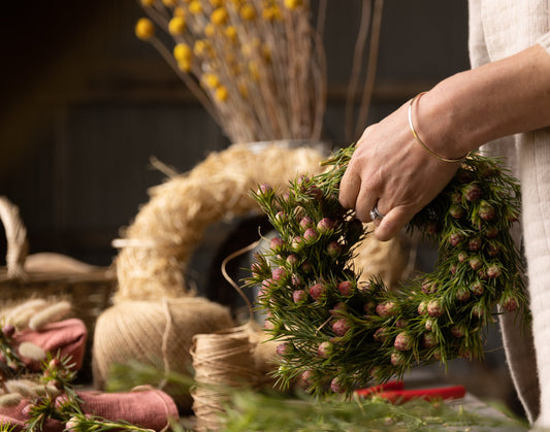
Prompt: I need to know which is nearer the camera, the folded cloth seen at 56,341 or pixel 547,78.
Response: pixel 547,78

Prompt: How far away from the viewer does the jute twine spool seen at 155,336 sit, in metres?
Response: 1.024

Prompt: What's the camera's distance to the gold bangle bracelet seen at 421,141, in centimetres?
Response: 76.6

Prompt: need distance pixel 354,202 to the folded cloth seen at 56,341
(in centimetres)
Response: 36.0

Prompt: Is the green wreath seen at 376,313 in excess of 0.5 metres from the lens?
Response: Yes

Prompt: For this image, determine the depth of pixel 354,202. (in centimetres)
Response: 81.3

